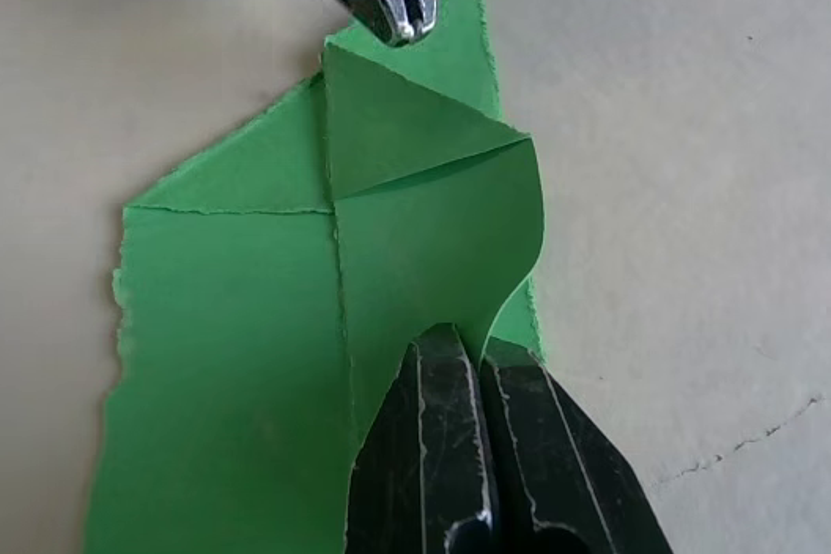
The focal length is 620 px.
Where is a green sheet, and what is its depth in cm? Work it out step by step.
Location: (369, 214)
Edge pixels: (115, 282), (537, 332)
Size in pixels = sqrt((537 - 115)**2 + (332 - 282)**2) = 425 px
Real size ~ 7.5 cm
Depth = focal length * real size / size in pixels = 620 * 7.5 / 425 = 10.9 cm
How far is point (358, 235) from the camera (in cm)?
11.6
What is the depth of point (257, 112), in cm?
12.3
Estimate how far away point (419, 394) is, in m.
0.076
